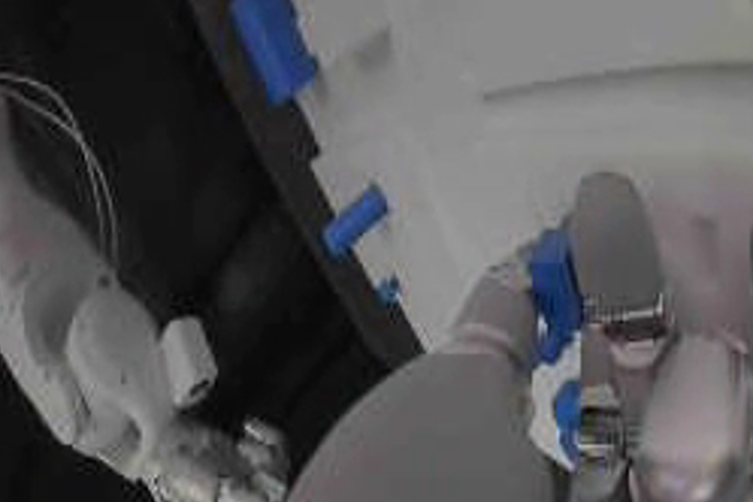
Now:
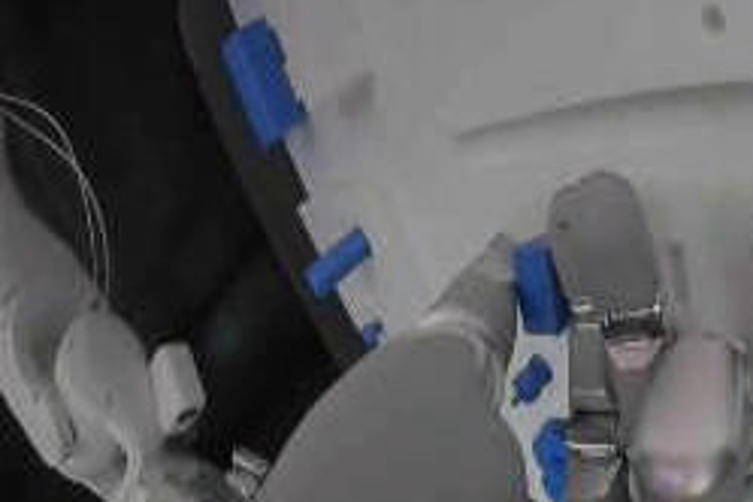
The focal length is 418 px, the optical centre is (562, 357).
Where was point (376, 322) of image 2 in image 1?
[394, 278]
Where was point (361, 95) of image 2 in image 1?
[379, 49]
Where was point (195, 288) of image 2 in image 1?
[205, 245]
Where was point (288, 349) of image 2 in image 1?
[300, 301]
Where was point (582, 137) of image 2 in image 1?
[616, 105]
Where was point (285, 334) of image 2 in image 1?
[296, 286]
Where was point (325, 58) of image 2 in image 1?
[341, 15]
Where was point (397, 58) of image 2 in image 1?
[419, 15]
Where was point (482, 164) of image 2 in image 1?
[508, 126]
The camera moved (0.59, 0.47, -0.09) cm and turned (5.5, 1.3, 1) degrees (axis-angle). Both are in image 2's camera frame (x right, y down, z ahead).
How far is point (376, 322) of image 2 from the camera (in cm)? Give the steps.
In image 1: (394, 278)
Lens distortion: too large to triangulate
Depth ~ 27.8 cm
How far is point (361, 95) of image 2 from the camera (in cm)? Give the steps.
In image 1: (379, 49)
Lens distortion: too large to triangulate
Depth ~ 16.7 cm
